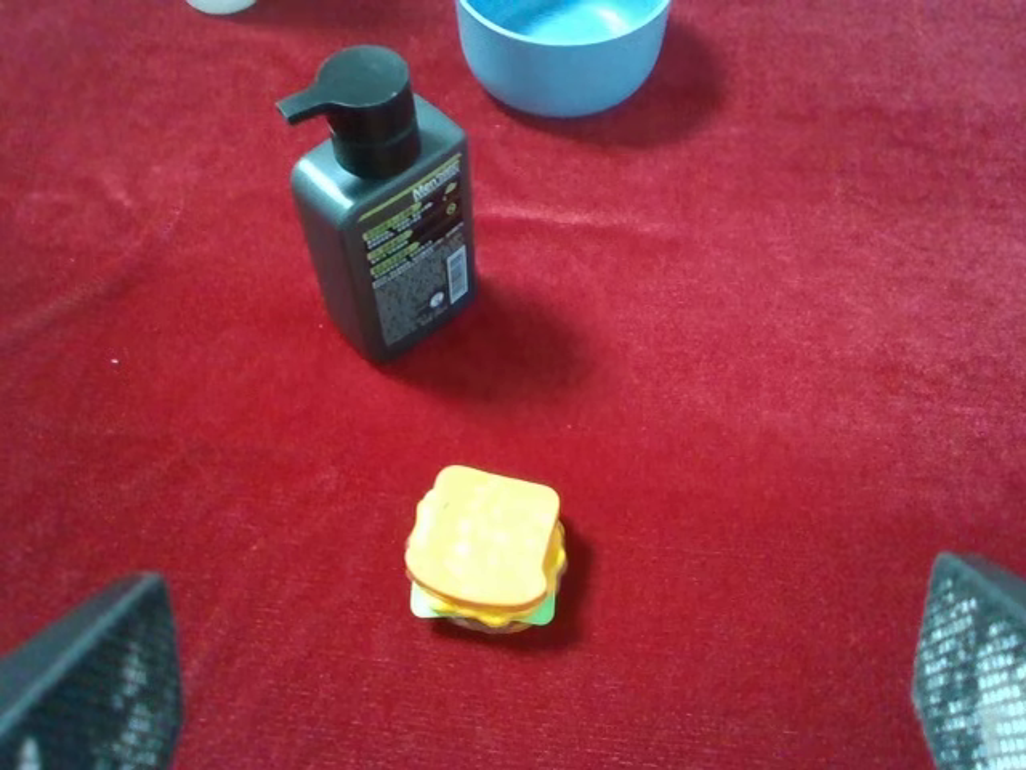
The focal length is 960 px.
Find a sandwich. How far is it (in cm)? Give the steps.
Position in the image: (486, 557)
Edges: (410, 534), (563, 569)
Size in the image = √((563 − 410)² + (569 − 534)²) = 157 px
Real size ≈ 5.8 cm
Distance from the camera = focal length × real size / size in the image = 960 × 5.8 / 157 = 35.5 cm
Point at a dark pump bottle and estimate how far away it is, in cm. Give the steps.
Position in the image: (382, 191)
Edges: (301, 223), (469, 175)
Size in the image = √((469 − 301)² + (223 − 175)²) = 175 px
Real size ≈ 6.7 cm
Distance from the camera = focal length × real size / size in the image = 960 × 6.7 / 175 = 36.8 cm
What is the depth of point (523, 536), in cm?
35.3
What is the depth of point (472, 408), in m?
0.417
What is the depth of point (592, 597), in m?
0.371
